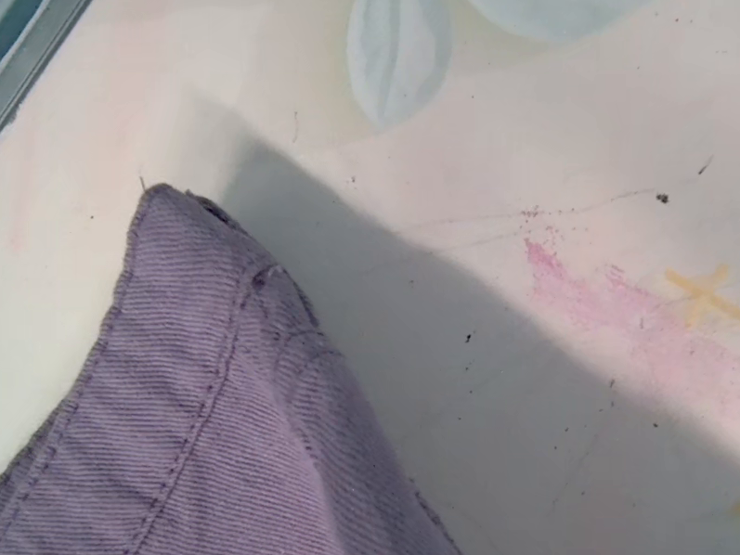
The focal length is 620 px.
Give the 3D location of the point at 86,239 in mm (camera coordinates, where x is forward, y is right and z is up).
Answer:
(201, -78, 8)

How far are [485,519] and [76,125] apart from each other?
15.6 centimetres

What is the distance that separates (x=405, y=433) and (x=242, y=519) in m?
0.046

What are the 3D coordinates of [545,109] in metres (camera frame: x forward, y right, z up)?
(0.172, 0.048, 0.042)

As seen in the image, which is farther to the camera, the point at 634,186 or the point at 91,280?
the point at 91,280

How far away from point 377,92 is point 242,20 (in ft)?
0.141

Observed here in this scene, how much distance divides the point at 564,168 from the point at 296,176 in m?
0.074

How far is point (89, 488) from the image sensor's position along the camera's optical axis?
0.577 feet

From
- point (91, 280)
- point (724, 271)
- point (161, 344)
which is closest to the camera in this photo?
point (724, 271)

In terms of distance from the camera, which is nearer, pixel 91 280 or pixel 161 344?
pixel 161 344

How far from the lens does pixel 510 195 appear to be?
171mm

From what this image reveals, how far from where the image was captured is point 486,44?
0.586ft

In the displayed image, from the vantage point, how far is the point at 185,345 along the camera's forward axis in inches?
6.76

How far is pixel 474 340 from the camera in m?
0.167

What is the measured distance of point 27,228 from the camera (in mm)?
206

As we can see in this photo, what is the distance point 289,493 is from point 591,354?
0.086m

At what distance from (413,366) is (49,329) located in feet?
0.346

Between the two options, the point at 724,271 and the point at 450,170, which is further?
the point at 450,170

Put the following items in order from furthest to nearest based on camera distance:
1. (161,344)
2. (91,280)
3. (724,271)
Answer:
(91,280)
(161,344)
(724,271)

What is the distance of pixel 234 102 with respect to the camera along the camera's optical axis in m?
0.195

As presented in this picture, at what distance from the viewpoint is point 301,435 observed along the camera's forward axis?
151 mm

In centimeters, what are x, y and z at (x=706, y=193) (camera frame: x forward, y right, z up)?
(15.7, 8.9, 2.1)

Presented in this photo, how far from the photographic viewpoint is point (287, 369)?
15.3cm
